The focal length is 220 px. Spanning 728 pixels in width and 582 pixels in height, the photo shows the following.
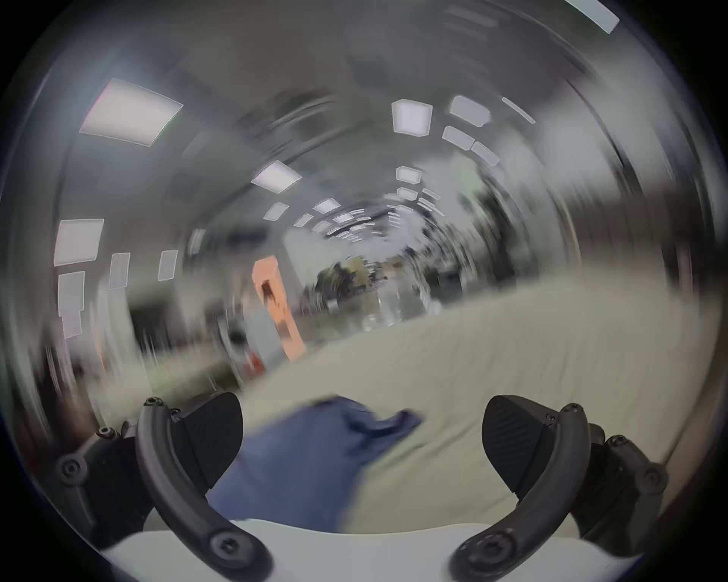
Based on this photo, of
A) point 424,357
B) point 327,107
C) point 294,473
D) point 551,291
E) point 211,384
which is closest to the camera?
point 294,473

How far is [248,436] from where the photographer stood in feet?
1.395

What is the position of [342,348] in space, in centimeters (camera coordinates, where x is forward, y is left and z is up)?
(111.7, 11.6, -30.2)

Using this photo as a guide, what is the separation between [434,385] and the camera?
58.0 cm

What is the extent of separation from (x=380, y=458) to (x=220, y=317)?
116.14 inches

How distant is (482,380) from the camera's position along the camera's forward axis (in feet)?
1.712

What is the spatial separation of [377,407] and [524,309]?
2.846 feet

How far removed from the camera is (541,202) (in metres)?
2.195

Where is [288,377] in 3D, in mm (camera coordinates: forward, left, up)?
(873, 336, -383)

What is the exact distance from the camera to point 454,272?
408.2 centimetres

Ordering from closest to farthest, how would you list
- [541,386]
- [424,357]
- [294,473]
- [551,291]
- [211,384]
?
[294,473]
[541,386]
[424,357]
[551,291]
[211,384]

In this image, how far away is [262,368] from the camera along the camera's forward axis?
2315 millimetres

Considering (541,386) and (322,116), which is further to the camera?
(322,116)

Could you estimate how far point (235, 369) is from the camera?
154.6 centimetres

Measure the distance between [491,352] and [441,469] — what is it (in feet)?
1.568

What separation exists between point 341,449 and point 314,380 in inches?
17.76

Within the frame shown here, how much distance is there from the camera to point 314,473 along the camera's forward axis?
320 millimetres

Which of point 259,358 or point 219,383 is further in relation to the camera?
point 259,358

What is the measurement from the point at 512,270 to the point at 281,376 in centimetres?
280.4

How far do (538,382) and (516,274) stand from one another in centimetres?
246.1

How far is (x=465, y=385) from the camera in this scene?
0.531m

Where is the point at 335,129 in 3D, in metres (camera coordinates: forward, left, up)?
(3.007, 0.493, 2.812)
